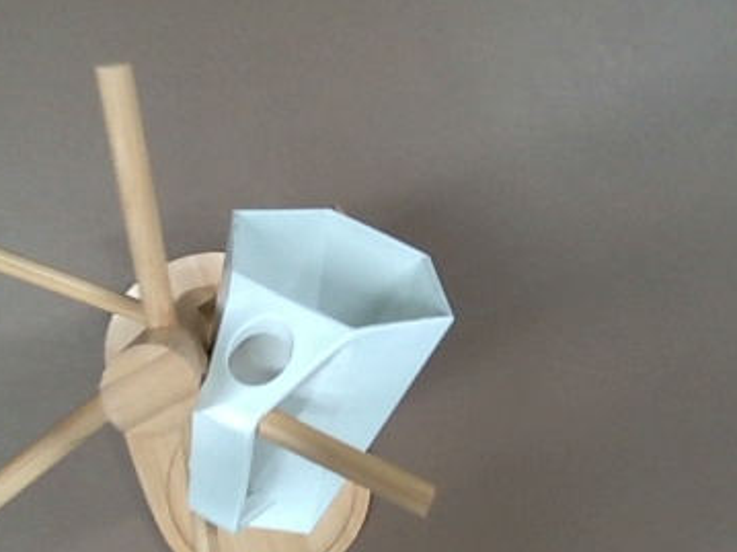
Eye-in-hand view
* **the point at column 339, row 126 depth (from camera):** 50.3 cm.
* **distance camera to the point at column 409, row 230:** 51.3 cm.
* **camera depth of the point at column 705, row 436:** 55.1 cm.
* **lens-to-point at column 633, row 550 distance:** 54.5 cm.
